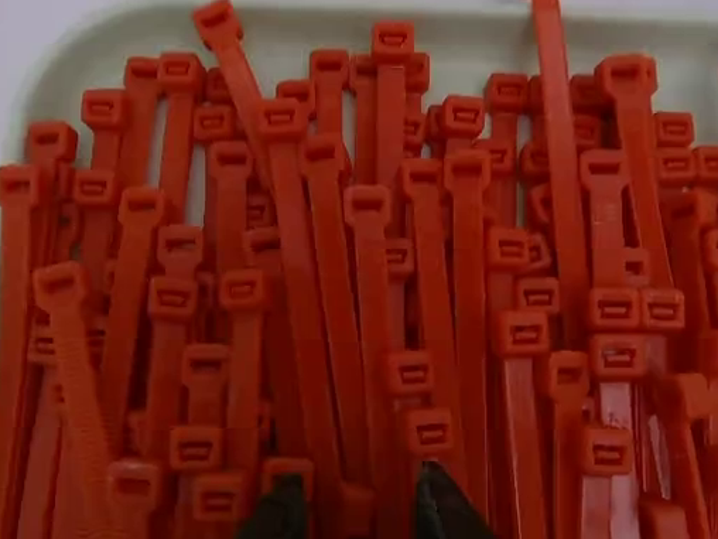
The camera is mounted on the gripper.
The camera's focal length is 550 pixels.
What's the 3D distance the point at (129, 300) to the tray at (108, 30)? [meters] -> I'd say 0.068 meters.
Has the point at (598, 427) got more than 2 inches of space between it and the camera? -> Yes
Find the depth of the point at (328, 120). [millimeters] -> Looks like 126 millimeters.
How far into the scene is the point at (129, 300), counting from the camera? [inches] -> It's about 4.3 inches away.
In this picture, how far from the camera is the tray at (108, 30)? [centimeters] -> That's 13.2 centimeters.
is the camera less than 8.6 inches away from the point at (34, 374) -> Yes
